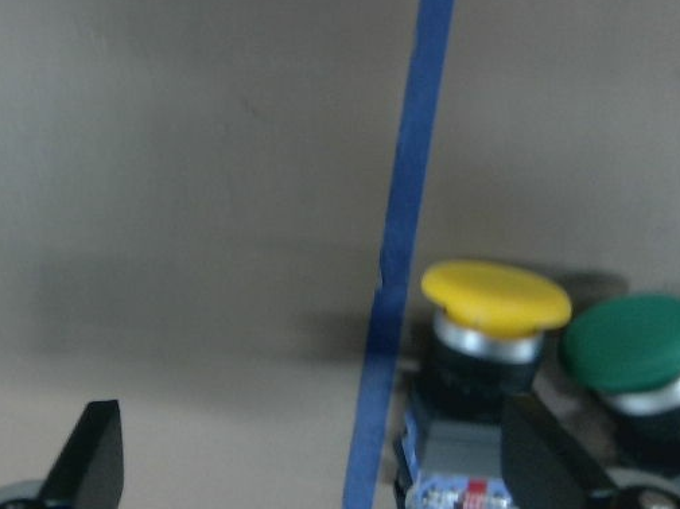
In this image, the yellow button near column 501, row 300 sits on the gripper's right.
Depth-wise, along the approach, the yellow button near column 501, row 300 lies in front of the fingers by 2.2 cm.
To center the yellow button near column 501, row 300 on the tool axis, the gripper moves 5.8 cm right and 2.3 cm up.
